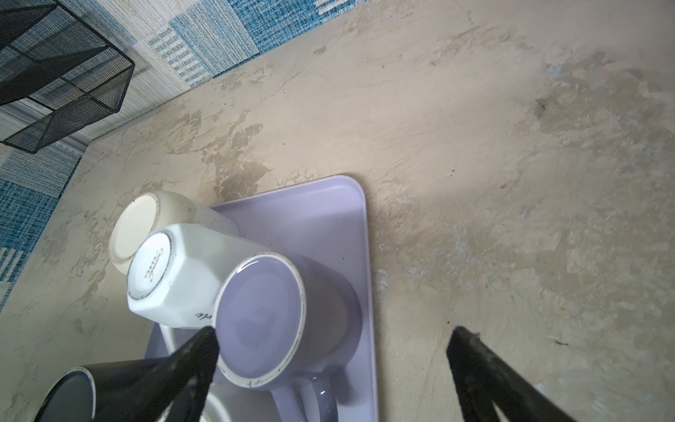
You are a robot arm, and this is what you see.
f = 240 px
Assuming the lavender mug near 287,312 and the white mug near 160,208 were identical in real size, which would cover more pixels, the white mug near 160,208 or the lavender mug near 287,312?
the lavender mug
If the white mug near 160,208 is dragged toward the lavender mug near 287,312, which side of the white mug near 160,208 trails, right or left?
left
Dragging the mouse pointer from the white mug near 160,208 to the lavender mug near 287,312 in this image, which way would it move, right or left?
right
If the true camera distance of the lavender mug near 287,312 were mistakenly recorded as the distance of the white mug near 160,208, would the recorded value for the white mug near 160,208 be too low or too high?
too low
